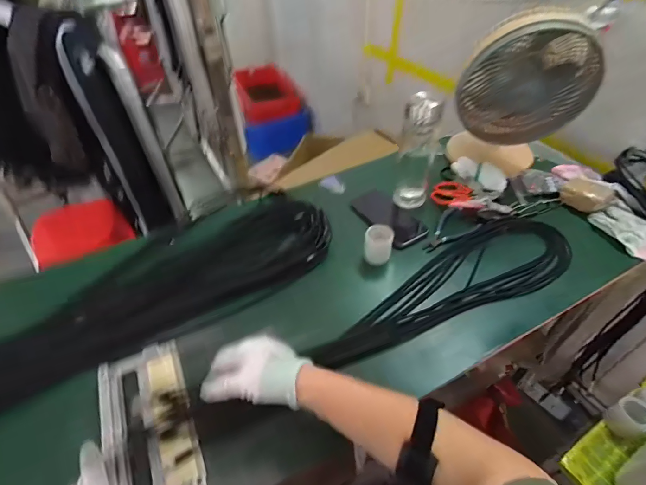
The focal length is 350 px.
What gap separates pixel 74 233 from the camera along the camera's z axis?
119.8cm

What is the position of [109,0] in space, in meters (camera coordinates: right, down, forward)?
(-1.328, -1.496, 2.205)

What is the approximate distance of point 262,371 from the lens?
15.99 inches

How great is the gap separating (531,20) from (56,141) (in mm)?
1121

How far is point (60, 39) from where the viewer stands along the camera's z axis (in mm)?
809

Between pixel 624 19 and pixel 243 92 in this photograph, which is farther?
pixel 243 92

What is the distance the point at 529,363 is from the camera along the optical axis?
0.919 m

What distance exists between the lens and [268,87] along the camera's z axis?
2.131m

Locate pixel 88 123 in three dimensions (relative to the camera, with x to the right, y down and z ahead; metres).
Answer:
(-0.623, -0.314, 0.936)

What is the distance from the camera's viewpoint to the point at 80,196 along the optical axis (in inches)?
69.43

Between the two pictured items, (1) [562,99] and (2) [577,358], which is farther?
(2) [577,358]

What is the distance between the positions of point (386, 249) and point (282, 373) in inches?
11.64

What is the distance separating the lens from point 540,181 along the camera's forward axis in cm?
72.2

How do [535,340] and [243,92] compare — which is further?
[243,92]

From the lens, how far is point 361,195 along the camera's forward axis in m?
0.834

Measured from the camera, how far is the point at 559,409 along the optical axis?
42.62 inches

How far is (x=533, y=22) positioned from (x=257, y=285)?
61.7cm

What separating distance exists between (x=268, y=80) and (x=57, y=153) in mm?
1392

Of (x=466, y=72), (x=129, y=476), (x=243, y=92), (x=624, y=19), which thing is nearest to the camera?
(x=129, y=476)

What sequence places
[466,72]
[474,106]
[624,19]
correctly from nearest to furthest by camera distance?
[466,72]
[474,106]
[624,19]

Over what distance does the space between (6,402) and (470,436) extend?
0.581 meters

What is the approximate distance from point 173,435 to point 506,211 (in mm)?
650

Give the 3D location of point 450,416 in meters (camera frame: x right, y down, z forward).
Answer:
(0.136, 0.186, 0.375)
